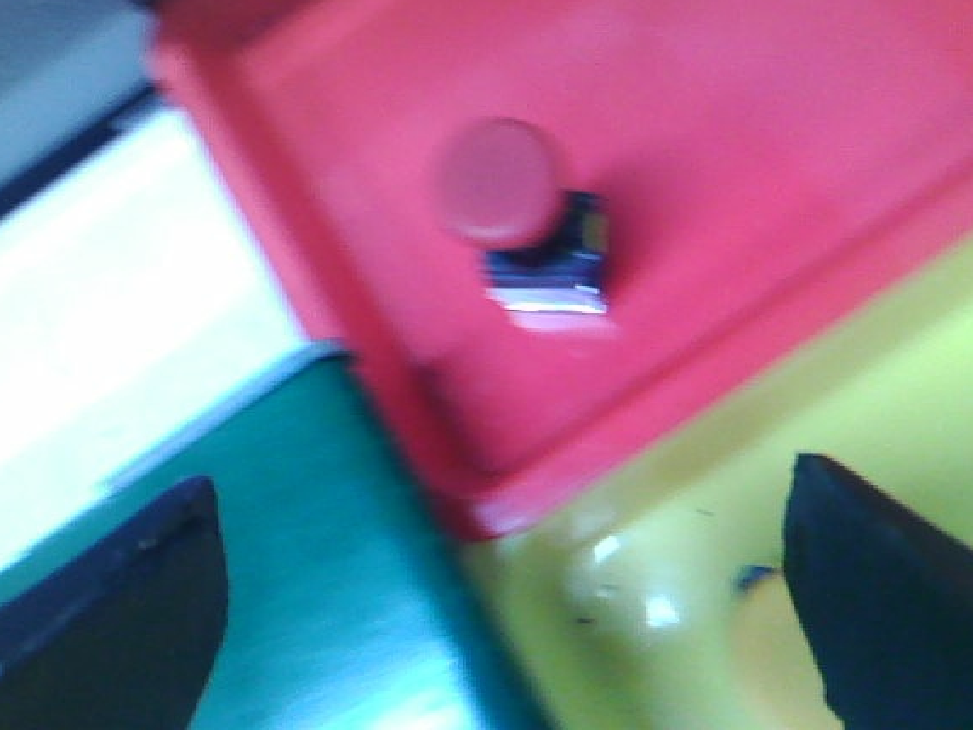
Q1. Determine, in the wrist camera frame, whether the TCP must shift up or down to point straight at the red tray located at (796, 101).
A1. up

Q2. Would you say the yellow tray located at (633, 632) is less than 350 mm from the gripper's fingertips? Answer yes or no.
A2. yes

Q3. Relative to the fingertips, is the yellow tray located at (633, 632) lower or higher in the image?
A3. lower

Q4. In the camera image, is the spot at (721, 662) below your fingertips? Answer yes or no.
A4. yes

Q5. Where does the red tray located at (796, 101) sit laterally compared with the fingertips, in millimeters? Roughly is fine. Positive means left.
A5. -102

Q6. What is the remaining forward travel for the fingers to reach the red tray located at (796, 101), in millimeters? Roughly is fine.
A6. 205

